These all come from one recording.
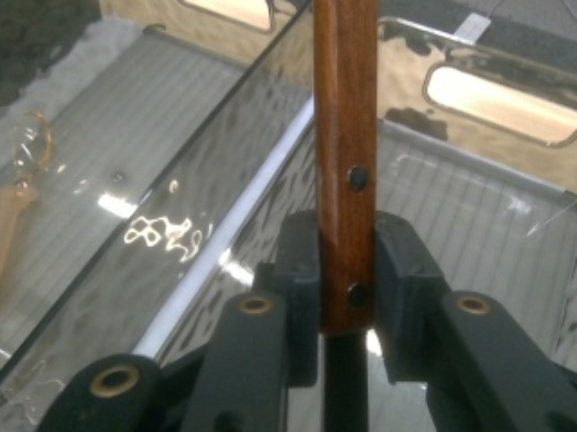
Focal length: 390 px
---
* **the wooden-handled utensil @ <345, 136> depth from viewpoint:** 8.1 centimeters
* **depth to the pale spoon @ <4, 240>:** 22.9 centimeters
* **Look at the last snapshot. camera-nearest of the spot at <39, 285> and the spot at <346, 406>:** The spot at <346, 406>
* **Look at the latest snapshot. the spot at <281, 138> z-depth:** 26.1 centimeters
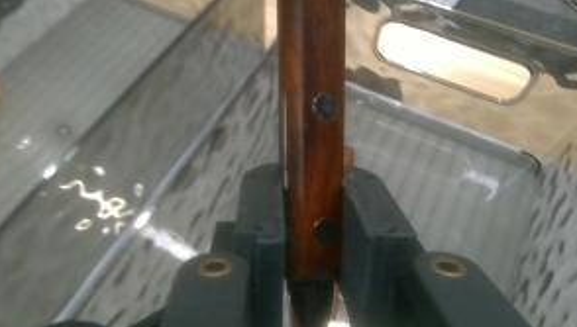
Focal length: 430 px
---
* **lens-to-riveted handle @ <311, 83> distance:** 8.4 centimeters
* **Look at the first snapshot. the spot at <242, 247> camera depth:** 15.6 centimeters
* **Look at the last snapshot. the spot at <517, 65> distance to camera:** 22.3 centimeters
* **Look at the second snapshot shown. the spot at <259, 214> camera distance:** 8.2 centimeters
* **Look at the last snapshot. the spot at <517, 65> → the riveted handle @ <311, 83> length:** 18.2 centimeters
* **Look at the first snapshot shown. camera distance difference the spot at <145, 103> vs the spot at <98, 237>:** 4.5 centimeters
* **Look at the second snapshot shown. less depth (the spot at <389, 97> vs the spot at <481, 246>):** The spot at <481, 246>
